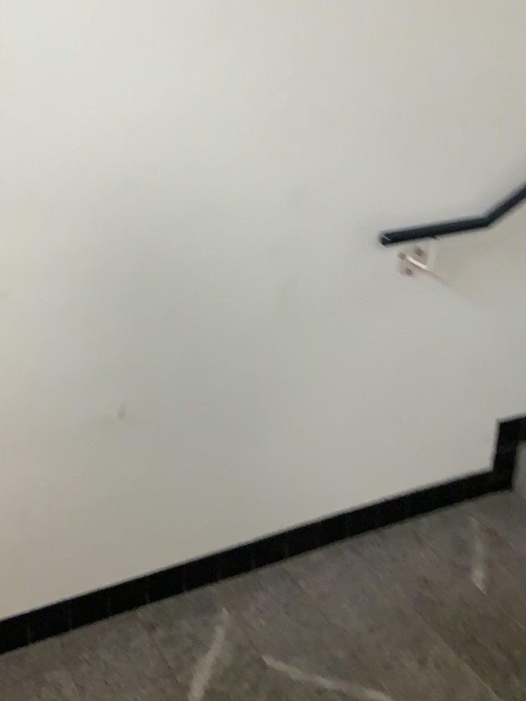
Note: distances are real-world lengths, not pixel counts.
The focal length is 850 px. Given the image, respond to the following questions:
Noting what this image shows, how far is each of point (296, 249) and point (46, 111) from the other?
67 cm

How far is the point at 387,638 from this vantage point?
2.05 meters

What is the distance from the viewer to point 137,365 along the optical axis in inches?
73.5

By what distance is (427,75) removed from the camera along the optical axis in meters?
1.95

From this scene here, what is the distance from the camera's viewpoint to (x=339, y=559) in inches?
90.6

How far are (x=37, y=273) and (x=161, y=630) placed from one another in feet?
3.01

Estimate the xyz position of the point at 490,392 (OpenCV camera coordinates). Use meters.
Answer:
(0.65, 0.12, 2.47)

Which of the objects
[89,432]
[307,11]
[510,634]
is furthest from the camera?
[510,634]

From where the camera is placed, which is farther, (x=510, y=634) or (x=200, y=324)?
(x=510, y=634)

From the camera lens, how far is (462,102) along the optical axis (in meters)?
2.03

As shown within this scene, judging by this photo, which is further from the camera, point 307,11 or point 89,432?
point 89,432

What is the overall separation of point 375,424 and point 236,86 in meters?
1.00

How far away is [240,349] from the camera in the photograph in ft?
6.52

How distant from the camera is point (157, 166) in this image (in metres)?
1.71

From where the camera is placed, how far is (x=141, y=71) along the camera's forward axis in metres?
1.62

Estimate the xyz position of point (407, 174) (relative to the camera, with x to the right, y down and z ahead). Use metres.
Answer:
(0.35, -0.42, 2.03)

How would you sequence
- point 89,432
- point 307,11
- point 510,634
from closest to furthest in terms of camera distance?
point 307,11 → point 89,432 → point 510,634

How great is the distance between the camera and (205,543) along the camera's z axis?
7.10 feet

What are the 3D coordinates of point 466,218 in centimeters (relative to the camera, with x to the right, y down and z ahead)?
(50, -33, 210)

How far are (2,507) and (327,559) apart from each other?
0.90 metres

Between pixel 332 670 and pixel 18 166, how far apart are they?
4.23ft

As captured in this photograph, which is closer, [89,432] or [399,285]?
[89,432]

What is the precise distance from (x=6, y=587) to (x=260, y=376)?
75 centimetres
